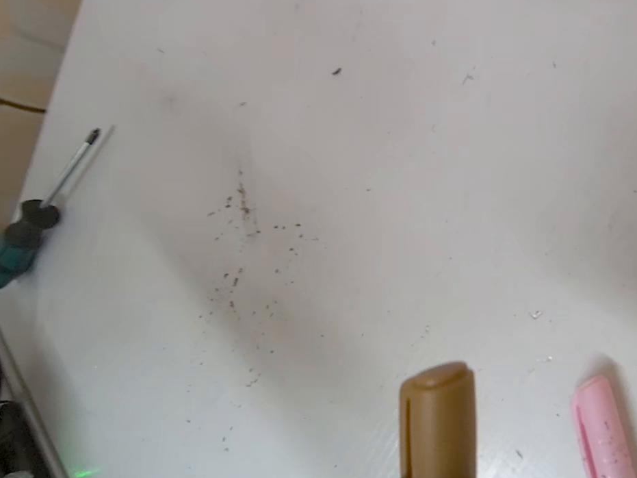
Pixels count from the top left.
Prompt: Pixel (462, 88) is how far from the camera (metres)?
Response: 0.211m.

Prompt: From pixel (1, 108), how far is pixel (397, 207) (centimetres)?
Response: Roughly 53.3cm.

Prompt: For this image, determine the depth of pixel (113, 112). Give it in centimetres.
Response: 45.3cm or so.

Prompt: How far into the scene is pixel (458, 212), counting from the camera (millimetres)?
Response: 205mm, roughly.

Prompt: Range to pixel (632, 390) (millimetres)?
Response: 144mm, roughly.

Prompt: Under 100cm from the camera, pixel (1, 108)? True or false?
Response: true

